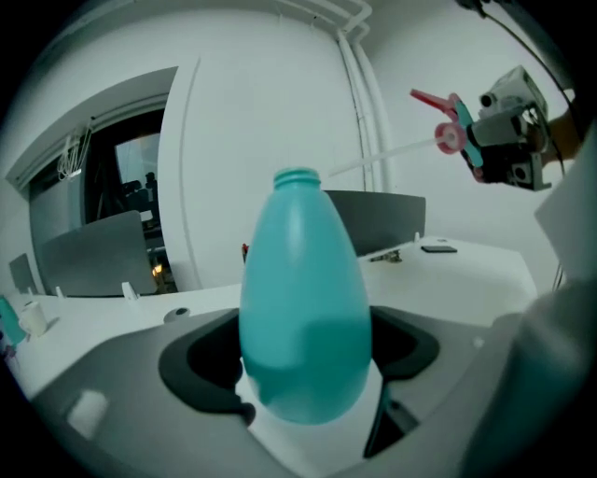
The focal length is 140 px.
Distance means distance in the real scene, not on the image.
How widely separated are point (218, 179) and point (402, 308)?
69.1cm

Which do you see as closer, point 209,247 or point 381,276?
point 381,276

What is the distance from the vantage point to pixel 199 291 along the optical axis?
0.330m

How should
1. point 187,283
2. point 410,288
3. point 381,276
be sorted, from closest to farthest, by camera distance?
point 410,288, point 381,276, point 187,283

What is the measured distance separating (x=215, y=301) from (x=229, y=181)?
44.0cm

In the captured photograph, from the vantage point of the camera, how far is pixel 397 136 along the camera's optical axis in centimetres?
70.2

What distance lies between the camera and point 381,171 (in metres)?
0.831

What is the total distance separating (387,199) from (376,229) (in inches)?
5.23

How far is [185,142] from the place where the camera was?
0.396 m

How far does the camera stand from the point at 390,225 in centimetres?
53.8

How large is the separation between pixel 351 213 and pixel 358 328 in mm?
432

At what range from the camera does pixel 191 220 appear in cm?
46.5

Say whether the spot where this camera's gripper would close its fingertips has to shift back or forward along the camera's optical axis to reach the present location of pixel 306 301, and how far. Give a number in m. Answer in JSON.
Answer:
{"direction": "back", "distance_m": 0.044}

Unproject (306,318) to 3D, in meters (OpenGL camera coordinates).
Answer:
(0.003, -0.039, -0.063)

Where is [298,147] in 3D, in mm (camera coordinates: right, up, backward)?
(-9, 436, -601)

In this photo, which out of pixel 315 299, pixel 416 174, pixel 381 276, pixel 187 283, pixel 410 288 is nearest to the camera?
pixel 315 299

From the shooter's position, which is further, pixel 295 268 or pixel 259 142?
pixel 259 142

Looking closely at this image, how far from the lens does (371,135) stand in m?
0.672

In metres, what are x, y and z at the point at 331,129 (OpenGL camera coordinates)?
(0.172, 0.609, -0.660)

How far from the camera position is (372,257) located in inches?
19.88

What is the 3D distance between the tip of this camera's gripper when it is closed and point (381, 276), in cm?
33.6

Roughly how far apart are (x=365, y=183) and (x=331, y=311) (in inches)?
35.81

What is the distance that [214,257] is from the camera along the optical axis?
1.711 ft

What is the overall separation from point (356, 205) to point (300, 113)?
0.568m

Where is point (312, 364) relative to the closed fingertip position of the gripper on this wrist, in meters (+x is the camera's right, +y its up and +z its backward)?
(-0.002, -0.011, 0.052)

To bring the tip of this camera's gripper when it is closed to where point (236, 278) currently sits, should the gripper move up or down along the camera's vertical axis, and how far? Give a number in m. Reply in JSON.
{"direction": "down", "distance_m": 0.124}

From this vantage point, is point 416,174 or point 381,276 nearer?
point 381,276
